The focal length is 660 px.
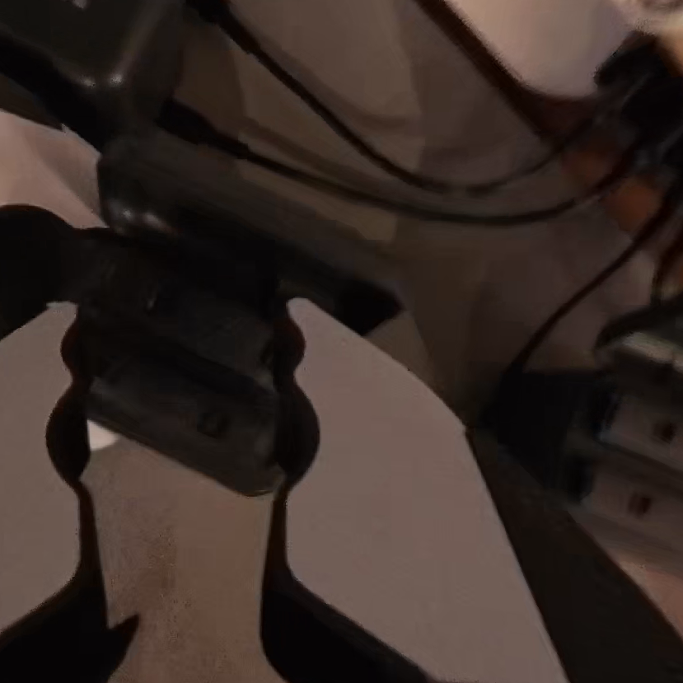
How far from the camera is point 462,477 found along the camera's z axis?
91 mm

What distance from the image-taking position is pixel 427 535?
81 millimetres

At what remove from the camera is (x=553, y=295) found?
0.841 feet

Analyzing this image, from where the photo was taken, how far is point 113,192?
0.491 ft

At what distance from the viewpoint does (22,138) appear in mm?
151
